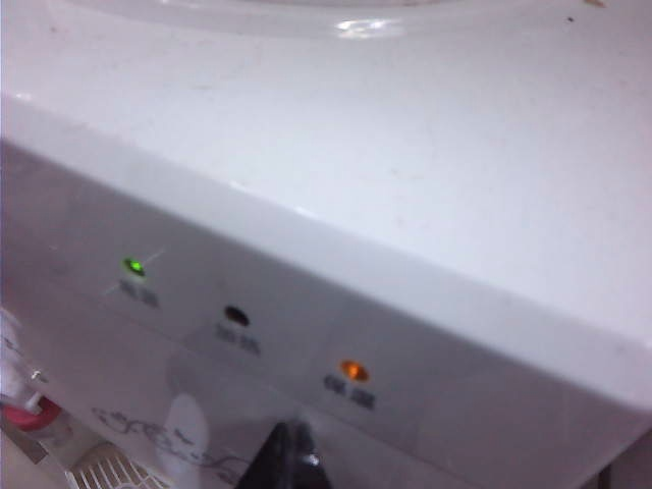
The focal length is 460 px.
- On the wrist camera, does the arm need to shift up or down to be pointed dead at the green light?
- It's up.
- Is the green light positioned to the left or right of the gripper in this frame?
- I'd say left.
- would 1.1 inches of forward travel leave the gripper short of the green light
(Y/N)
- N
